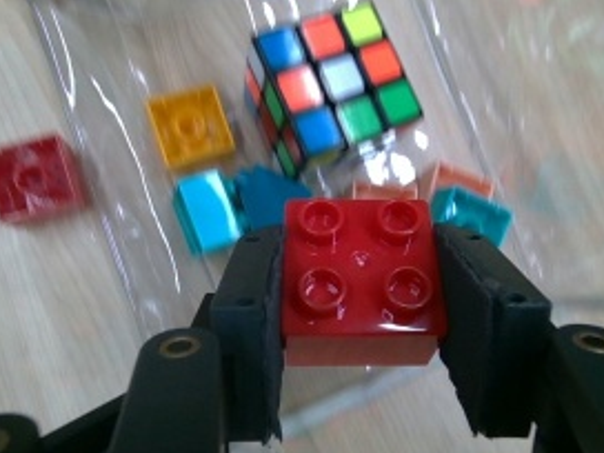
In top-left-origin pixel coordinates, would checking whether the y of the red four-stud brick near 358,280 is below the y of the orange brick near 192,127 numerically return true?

No

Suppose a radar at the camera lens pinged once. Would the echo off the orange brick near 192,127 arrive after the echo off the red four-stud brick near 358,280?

Yes

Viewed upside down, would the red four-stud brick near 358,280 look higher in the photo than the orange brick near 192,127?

Yes

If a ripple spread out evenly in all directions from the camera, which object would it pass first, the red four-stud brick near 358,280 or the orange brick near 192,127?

The red four-stud brick

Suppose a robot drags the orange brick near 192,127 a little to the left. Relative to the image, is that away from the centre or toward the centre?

Away from the centre

